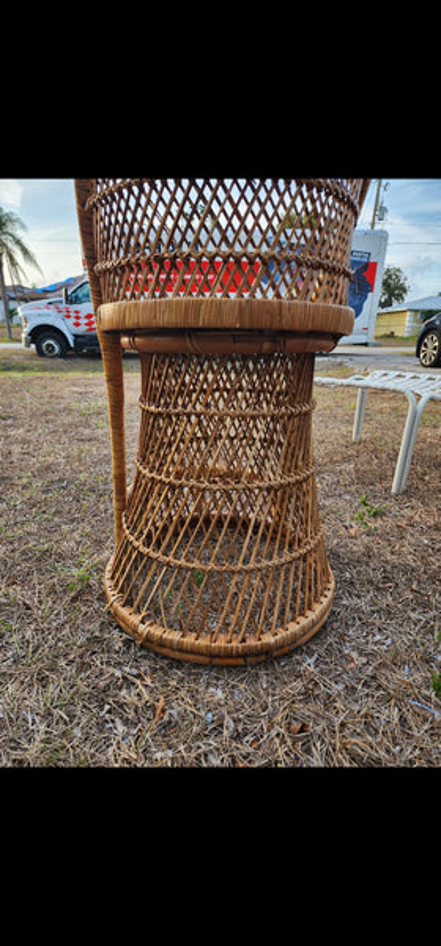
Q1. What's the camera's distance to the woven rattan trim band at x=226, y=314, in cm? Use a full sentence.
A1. The woven rattan trim band at x=226, y=314 is at a depth of 91.2 cm.

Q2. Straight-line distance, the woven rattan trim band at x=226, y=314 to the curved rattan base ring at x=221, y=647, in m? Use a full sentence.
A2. The real-world distance between the woven rattan trim band at x=226, y=314 and the curved rattan base ring at x=221, y=647 is approximately 0.674 m.

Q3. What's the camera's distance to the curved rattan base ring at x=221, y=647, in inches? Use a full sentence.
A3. The range from the camera to the curved rattan base ring at x=221, y=647 is 43.3 in.

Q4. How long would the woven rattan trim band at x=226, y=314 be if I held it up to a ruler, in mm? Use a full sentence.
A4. The actual length of the woven rattan trim band at x=226, y=314 is close to 458 mm.

